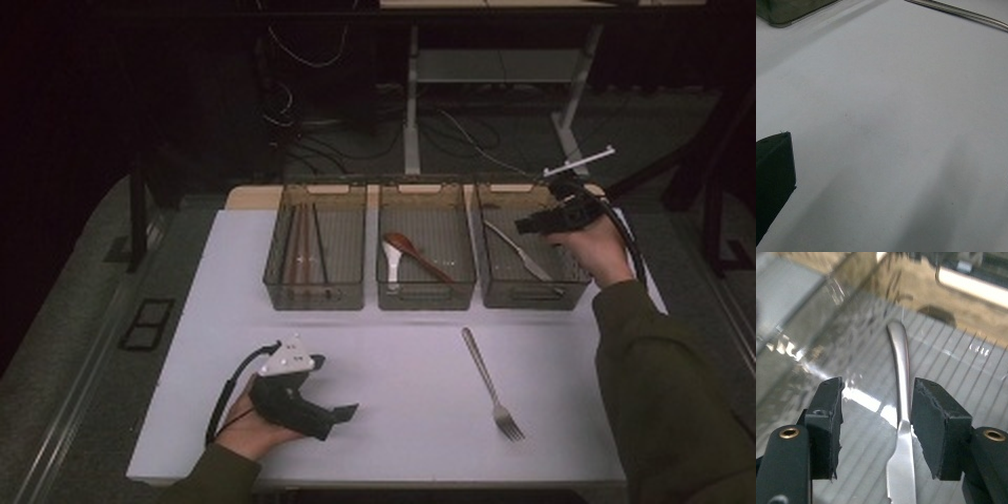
Euclidean the silver utensil at pixel (899, 358)–pixel (888, 283): 8.5 cm
depth at the silver utensil at pixel (899, 358): 22.2 cm
estimated depth of pixel (888, 283): 24.4 cm
farther item, pixel (885, 327) vs pixel (764, 265): pixel (764, 265)
